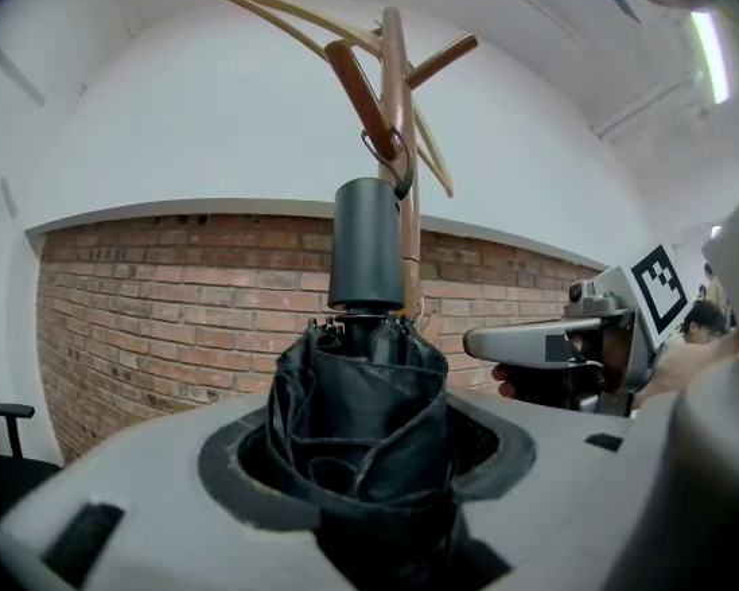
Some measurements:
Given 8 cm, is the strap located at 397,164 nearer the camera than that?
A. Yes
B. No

B

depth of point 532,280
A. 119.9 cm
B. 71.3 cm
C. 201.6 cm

B

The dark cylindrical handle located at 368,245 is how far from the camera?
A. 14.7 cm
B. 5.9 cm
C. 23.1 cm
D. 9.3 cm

D

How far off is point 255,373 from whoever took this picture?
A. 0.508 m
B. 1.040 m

A

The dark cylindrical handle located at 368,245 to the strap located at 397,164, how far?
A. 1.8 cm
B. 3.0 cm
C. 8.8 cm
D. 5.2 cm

C

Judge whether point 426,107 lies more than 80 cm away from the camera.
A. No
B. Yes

A

